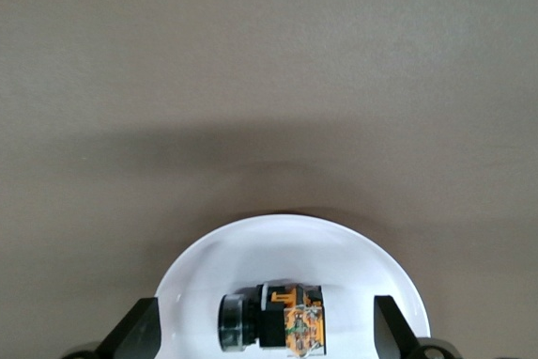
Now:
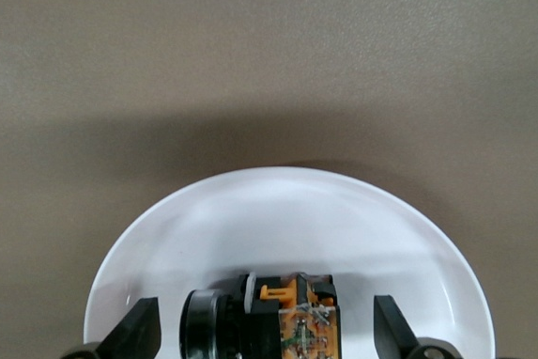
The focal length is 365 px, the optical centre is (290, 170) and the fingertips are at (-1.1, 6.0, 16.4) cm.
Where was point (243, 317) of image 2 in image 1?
[260, 313]
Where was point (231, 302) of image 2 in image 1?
[252, 303]
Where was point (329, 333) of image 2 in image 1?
[317, 324]
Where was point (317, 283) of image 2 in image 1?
[310, 291]
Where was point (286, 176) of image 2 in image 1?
[291, 219]
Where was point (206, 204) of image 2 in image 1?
[234, 236]
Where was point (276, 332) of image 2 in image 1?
[282, 323]
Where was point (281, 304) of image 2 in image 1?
[285, 305]
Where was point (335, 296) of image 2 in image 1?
[322, 300]
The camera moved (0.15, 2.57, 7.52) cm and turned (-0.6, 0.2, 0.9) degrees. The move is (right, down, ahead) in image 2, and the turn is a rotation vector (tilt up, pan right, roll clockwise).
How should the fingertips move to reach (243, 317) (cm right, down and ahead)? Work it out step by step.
Match in image 1: (260, 313)
Lens distortion: small
Without the rotation = (260, 313) rotated by (0.6, -0.2, -0.9) degrees = (261, 309)
Disparity in x = 261 - 243 = 18 px
Pixels from centre = 261 - 290 = -29 px
Depth = (focal length * move right - pixels from centre * move ahead) / disparity = (365 * 0.15 - (-29) * 7.52) / 18 = (54.75 - (-218.08)) / 18 = 272.83 / 18 = 15.2 cm
Right of the camera = (x - centre x) * depth / focal length = (243 - 290) * 15.2 / 365 = -2.0 cm
Down from the camera = (y - centre y) * depth / focal length = (317 - 170) * 15.2 / 365 = 6.1 cm
Offset = (right, down, depth) - fingertips = (-2.0, 6.1, 15.2) - (-1.1, 6.0, 16.4) = (-0.9, 0.1, -1.2) cm
Would closing now pinch that exact spot? yes
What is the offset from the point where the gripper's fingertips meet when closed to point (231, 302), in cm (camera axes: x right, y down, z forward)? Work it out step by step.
Match in image 1: (252, 303)
Lens distortion: small
Without the rotation = (252, 303) rotated by (0.6, -0.2, -0.9) degrees = (253, 299)
Disparity in x = 253 - 231 = 22 px
Pixels from centre = 253 - 290 = -37 px
Depth = (focal length * move right - pixels from centre * move ahead) / disparity = (365 * 0.15 - (-37) * 7.52) / 22 = (54.75 - (-278.24)) / 22 = 332.99 / 22 = 15.1 cm
Right of the camera = (x - centre x) * depth / focal length = (231 - 290) * 15.1 / 365 = -2.4 cm
Down from the camera = (y - centre y) * depth / focal length = (302 - 170) * 15.1 / 365 = 5.5 cm
Offset = (right, down, depth) - fingertips = (-2.4, 5.5, 15.1) - (-1.1, 6.0, 16.4) = (-1.3, -0.5, -1.3) cm
Would closing now pinch that exact spot? yes
